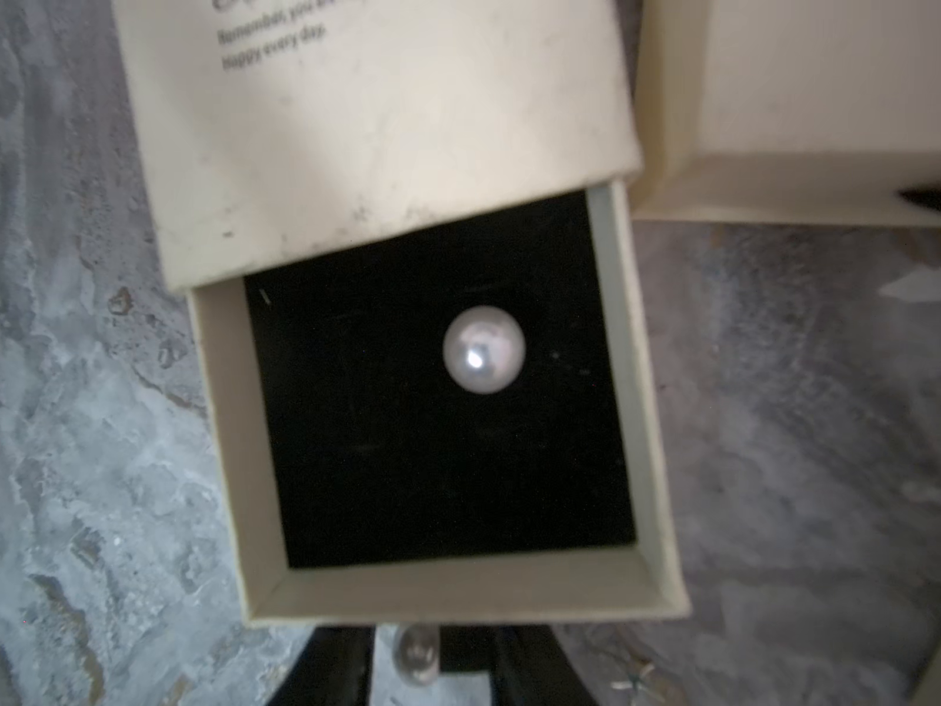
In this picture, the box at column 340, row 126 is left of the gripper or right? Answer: left
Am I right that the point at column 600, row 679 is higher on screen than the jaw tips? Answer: no
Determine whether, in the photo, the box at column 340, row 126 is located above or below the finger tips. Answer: above
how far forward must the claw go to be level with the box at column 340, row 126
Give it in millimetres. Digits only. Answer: 8
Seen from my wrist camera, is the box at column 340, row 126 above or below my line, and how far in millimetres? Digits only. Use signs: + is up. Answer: 89
